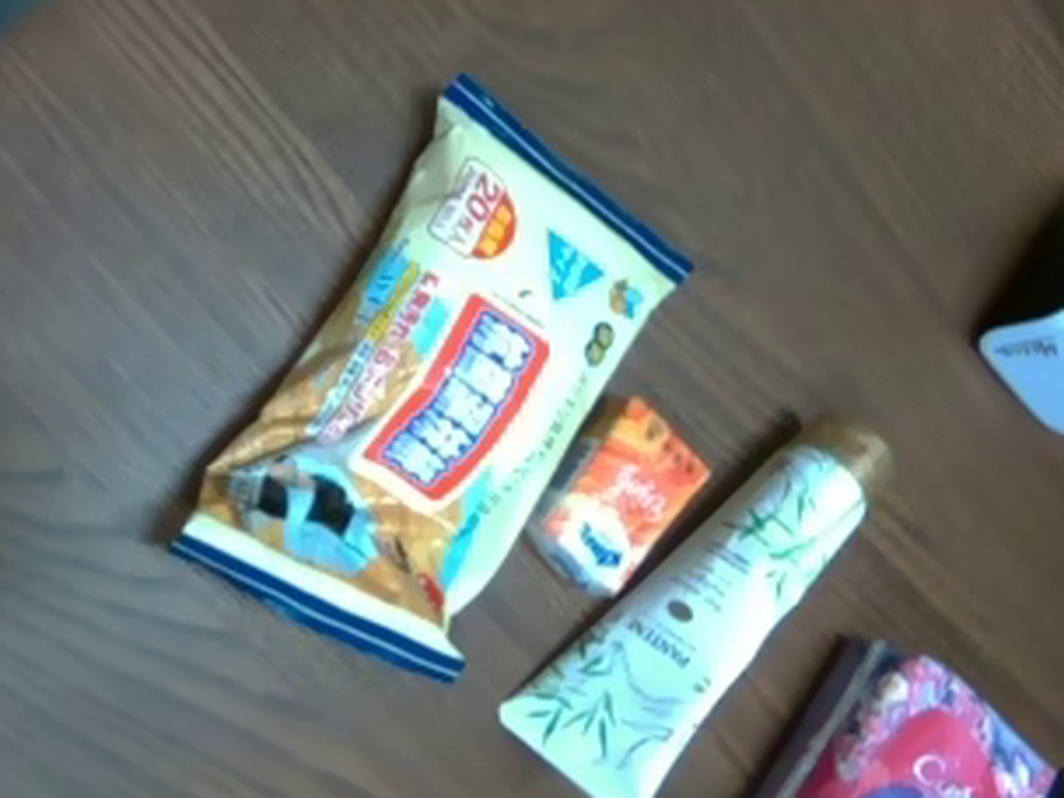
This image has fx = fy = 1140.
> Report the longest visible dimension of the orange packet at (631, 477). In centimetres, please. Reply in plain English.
8.1 cm, roughly.
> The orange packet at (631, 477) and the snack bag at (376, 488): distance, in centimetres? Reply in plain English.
Close to 11.5 cm.
